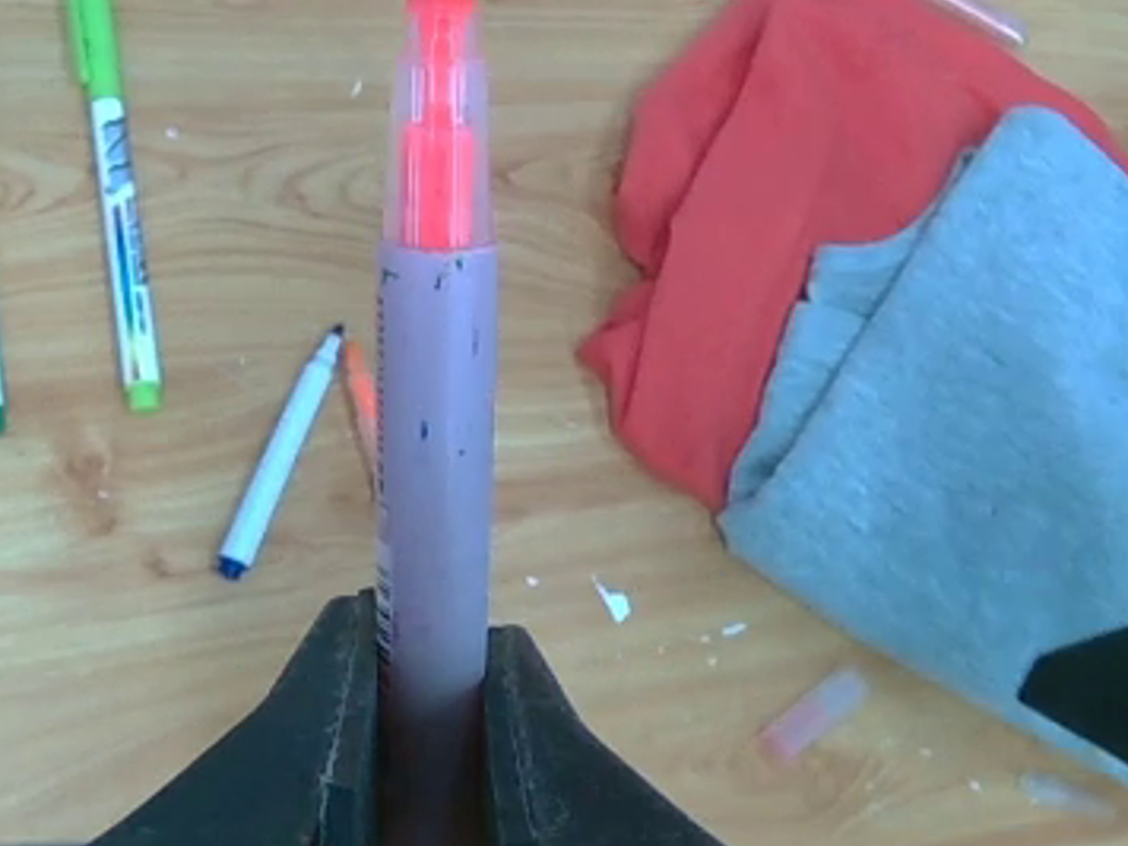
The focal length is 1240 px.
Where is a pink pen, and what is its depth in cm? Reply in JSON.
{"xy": [438, 261], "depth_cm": 10.5}
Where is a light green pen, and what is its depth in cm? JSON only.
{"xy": [93, 33], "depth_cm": 38.6}
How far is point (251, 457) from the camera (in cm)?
38.1
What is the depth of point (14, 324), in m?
0.372
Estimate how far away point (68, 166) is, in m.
0.386
